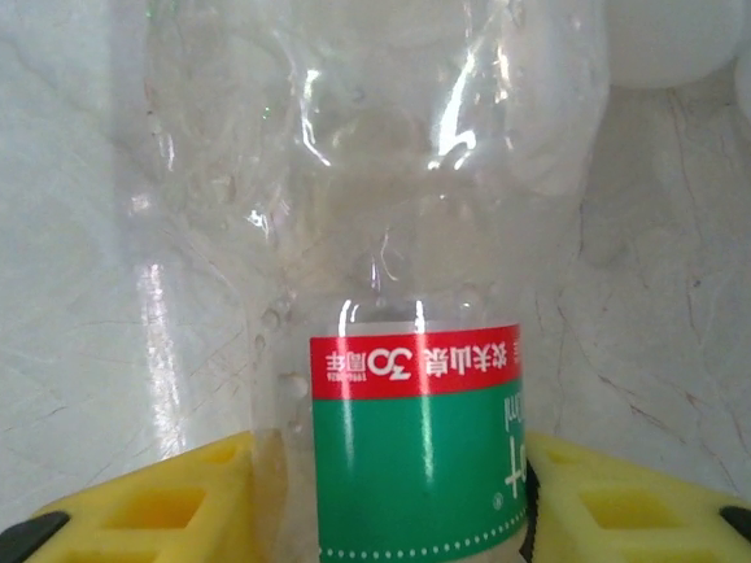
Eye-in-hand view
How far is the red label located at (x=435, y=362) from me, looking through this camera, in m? 0.064 m
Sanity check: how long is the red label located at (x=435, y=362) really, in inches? 1.2 in
